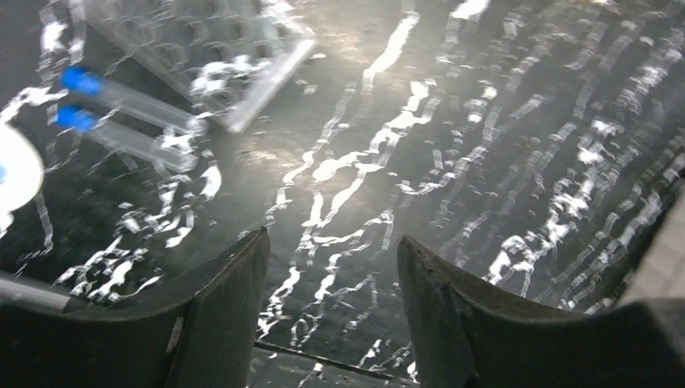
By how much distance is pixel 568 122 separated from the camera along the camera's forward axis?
31.1 centimetres

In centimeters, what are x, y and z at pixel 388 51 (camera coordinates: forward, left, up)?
(25.2, -3.8, 10.6)

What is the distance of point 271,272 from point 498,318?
268mm

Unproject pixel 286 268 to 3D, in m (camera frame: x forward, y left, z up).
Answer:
(0.312, 0.045, -0.064)

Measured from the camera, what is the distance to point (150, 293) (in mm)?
85

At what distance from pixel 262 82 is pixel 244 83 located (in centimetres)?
1.3

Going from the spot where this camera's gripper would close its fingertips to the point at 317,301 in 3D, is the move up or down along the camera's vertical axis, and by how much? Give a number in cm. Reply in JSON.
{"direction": "down", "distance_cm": 8.2}

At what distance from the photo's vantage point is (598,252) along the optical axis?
0.393 m

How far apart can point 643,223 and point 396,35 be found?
36.4 cm

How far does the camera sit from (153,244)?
27.6 cm

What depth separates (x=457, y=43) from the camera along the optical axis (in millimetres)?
260

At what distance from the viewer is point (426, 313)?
0.107m

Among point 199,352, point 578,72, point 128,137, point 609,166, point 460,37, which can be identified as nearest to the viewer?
point 199,352

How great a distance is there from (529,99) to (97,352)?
13.03 inches

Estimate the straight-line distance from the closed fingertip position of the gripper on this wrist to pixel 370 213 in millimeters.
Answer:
160

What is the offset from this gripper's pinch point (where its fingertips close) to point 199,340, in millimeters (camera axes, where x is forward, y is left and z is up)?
(-69, 29, -15)

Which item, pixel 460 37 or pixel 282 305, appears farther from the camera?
pixel 282 305

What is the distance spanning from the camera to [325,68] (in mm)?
248

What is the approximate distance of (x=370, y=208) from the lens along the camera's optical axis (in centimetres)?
30.5

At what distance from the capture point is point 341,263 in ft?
1.057

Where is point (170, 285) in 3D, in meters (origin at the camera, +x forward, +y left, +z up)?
(0.090, 0.043, -0.023)

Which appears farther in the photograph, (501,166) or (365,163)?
(501,166)

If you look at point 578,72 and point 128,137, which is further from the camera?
point 578,72

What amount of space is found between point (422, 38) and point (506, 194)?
16.9 centimetres

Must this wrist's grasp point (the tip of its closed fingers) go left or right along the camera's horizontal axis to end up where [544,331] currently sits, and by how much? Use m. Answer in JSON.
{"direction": "right", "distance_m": 0.031}

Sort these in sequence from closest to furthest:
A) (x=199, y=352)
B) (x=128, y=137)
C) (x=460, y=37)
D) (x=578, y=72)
(x=199, y=352), (x=128, y=137), (x=460, y=37), (x=578, y=72)

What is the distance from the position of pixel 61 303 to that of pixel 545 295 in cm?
48.5
